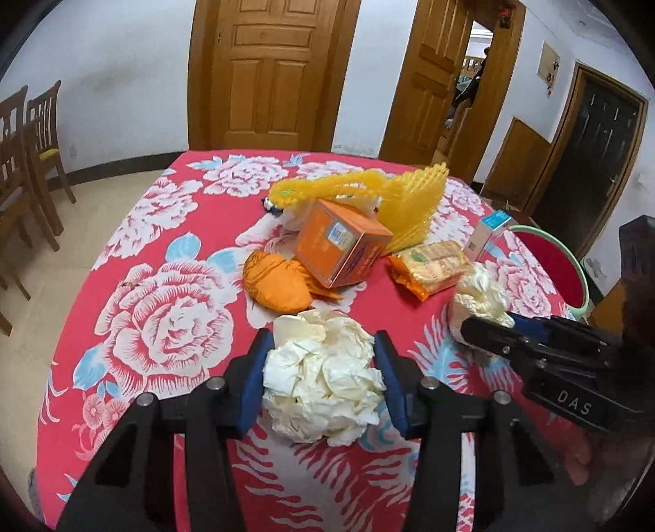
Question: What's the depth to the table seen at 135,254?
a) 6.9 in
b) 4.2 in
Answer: a) 6.9 in

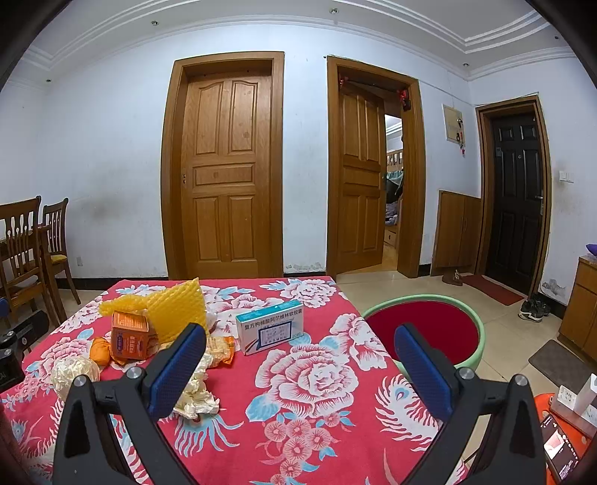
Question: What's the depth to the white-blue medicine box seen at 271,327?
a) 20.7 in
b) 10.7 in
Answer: b) 10.7 in

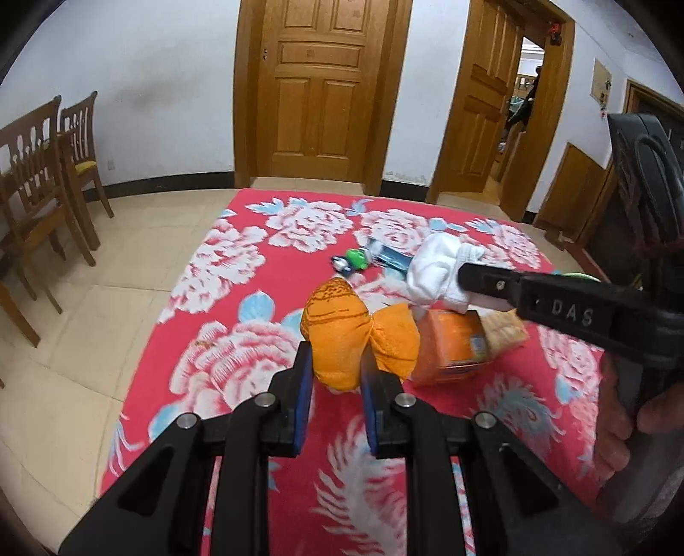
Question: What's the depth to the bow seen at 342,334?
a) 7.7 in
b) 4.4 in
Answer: b) 4.4 in

